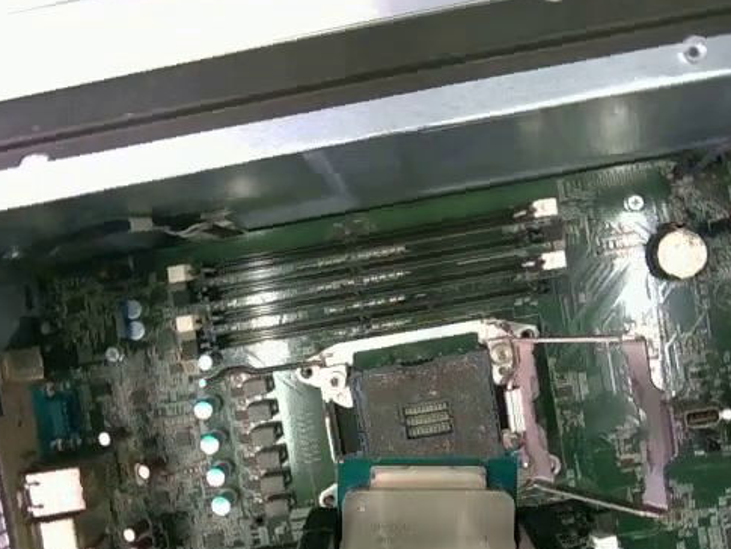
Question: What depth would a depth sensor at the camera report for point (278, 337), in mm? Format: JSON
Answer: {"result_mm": 256}

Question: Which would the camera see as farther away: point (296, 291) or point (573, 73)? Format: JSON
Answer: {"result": "point (296, 291)"}

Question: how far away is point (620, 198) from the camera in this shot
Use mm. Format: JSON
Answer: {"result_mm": 245}

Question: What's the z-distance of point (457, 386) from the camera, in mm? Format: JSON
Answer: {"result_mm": 247}

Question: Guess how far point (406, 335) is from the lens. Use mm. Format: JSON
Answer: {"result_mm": 251}

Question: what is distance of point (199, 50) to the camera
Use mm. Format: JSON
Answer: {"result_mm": 286}

